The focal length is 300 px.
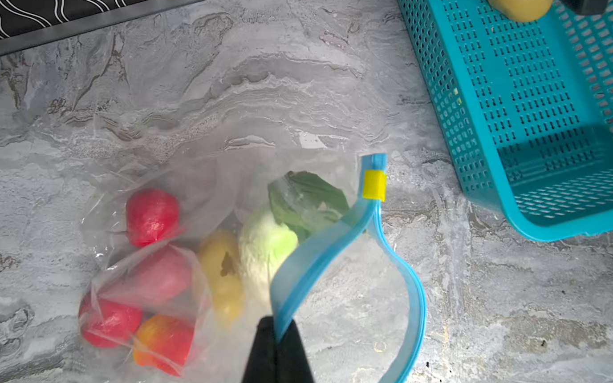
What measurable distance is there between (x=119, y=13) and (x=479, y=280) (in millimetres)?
568

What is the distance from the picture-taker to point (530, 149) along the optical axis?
1.314 feet

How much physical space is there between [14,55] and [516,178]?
65.7cm

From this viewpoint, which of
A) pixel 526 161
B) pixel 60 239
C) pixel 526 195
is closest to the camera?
pixel 60 239

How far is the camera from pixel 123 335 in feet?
0.964

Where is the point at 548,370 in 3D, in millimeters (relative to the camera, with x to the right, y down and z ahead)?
(265, 184, 375)

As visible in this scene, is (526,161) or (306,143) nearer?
(306,143)

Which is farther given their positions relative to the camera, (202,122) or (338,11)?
(338,11)

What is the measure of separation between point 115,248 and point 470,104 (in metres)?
0.401

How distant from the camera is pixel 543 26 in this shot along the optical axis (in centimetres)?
42.5

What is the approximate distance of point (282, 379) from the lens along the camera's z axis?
7.3 centimetres

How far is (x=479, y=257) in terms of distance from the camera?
0.381m

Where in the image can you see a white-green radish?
(265, 248)

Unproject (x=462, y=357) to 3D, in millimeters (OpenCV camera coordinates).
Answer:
(171, 171, 366)

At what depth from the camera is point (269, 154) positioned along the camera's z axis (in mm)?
367

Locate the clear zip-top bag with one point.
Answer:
(222, 174)

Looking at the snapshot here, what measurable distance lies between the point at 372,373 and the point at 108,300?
0.290 m

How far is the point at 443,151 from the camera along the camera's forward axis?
392 mm

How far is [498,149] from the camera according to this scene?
0.396 m

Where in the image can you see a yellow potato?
(224, 272)
